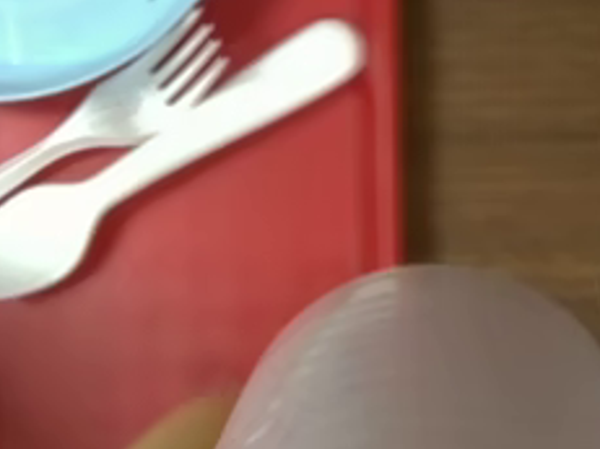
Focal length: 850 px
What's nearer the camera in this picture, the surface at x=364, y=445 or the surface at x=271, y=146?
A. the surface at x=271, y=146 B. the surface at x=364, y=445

B. the surface at x=364, y=445

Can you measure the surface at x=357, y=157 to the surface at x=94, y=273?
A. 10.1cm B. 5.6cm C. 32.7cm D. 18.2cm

A. 10.1cm

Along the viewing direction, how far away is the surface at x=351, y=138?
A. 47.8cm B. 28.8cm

B. 28.8cm

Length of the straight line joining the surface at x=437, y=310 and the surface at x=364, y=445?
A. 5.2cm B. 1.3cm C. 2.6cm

A. 5.2cm

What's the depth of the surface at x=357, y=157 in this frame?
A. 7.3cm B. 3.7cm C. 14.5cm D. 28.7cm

D. 28.7cm

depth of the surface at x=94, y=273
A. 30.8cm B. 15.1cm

A. 30.8cm

